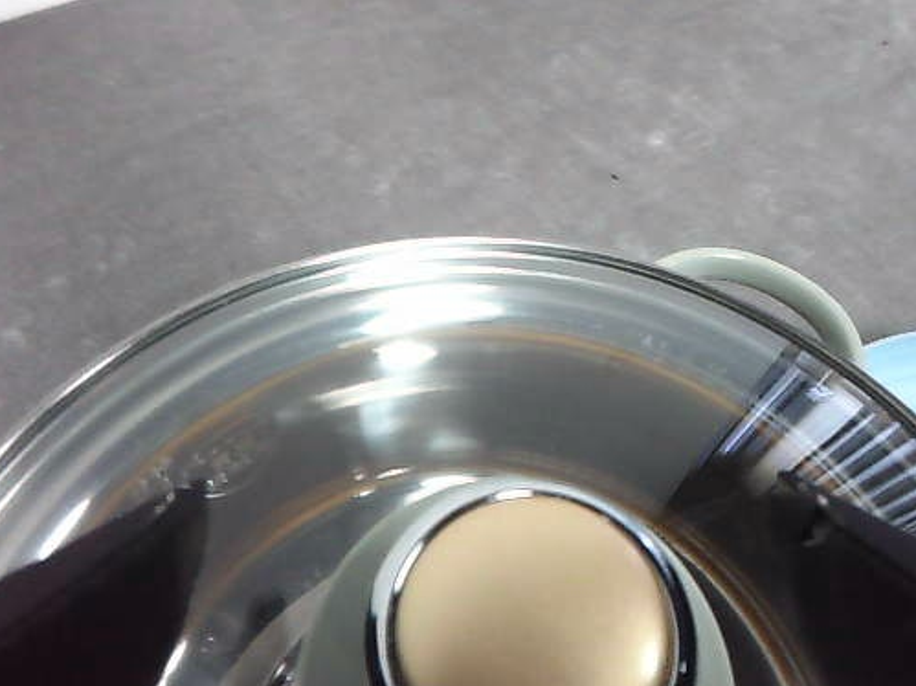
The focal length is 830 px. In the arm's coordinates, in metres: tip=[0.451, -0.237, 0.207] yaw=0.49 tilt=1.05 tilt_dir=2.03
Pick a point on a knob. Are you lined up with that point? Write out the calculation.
Knob: at (533, 628)
Spot straight below the gripper: (490, 503)
Gap right in the image ≈ 0.006 m
Gap up in the image ≈ -0.020 m
Image right, in the arm's axes = (cos(yaw), sin(yaw)) = (cos(0.49), sin(0.49)) = (0.882, 0.471)
Image up, in the arm's axes = (-sin(yaw), cos(yaw)) = (-0.471, 0.882)
Move = gap right × image right + gap up × image up = 0.006 × (0.882, 0.471) + (-0.020) × (-0.471, 0.882) = (0.015, -0.015) m
Goal = tip + move = (0.451, -0.237) + (0.015, -0.015) = (0.466, -0.252) m
Distance to move = √(0.015² + (-0.015)²) = 0.021 m
Lined up (within 0.02 m)? 0.021 ≥ 0.02, so no
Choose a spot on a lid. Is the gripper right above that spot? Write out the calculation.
Lid: at (443, 353)
Spot straight below the gripper: (490, 503)
Gap right in the image ≈ -0.010 m
Gap up in the image ≈ 0.071 m
Image right, in the arm's axes = (cos(yaw), sin(yaw)) = (cos(0.49), sin(0.49)) = (0.882, 0.471)
Image up, in the arm's axes = (-sin(yaw), cos(yaw)) = (-0.471, 0.882)
Move = gap right × image right + gap up × image up = -0.010 × (0.882, 0.471) + 0.071 × (-0.471, 0.882) = (-0.042, 0.058) m
Goal = tip + move = (0.451, -0.237) + (-0.042, 0.058) = (0.409, -0.179) m
Distance to move = √((-0.042)² + 0.058²) = 0.072 m
Lined up (within 0.02 m)? 0.072 ≥ 0.02, so no
